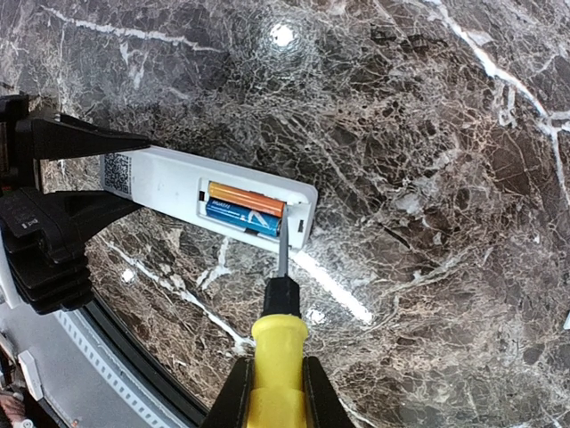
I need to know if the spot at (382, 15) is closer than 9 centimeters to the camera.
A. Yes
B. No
B.

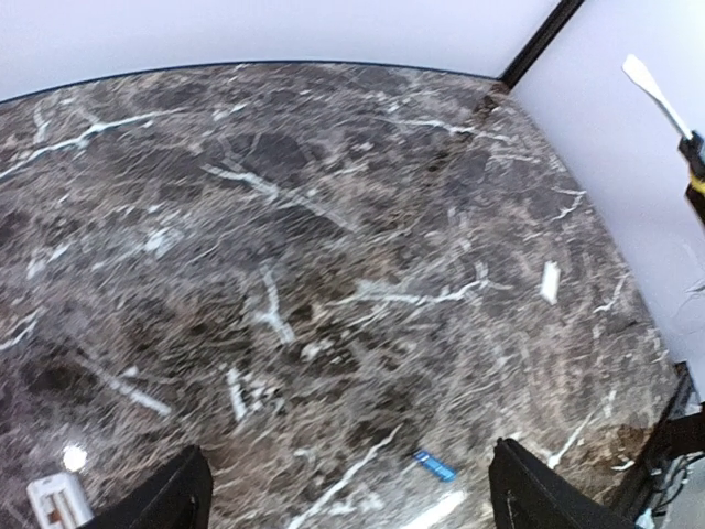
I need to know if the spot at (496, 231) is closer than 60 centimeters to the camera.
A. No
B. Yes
B.

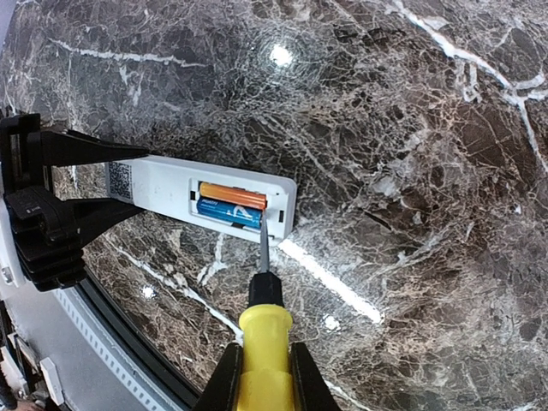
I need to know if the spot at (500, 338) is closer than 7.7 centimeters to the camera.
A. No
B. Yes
A.

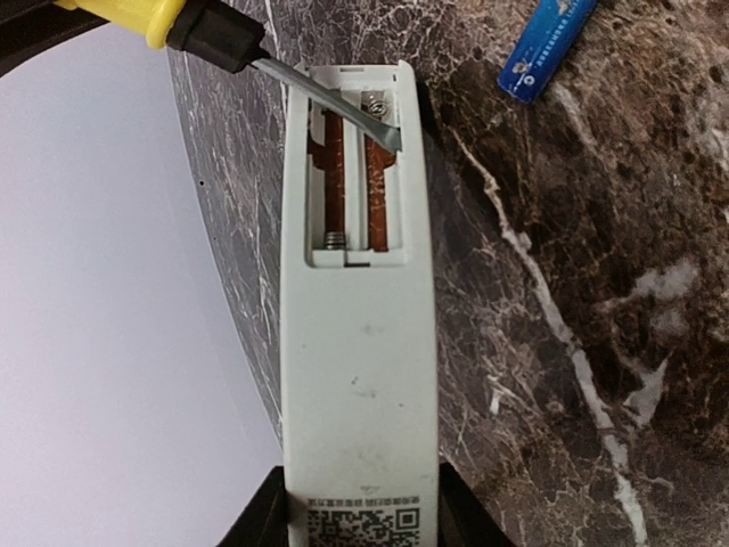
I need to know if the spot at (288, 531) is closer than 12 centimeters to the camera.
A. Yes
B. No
A.

